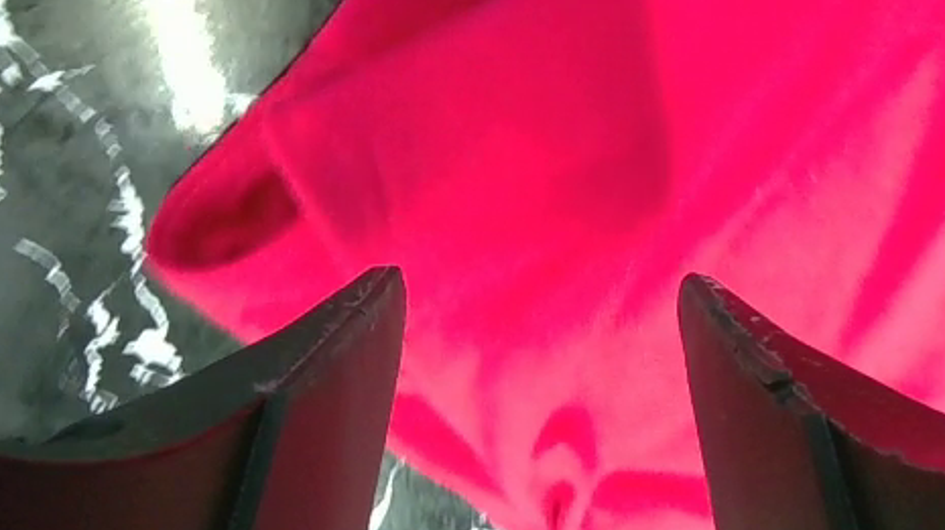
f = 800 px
Tell me which way, left or right, the TCP should go for the red cloth near (876, 86). Answer: Right
How far to go forward till I'm level with the red cloth near (876, 86)? Don't use digits. Answer: Four centimetres
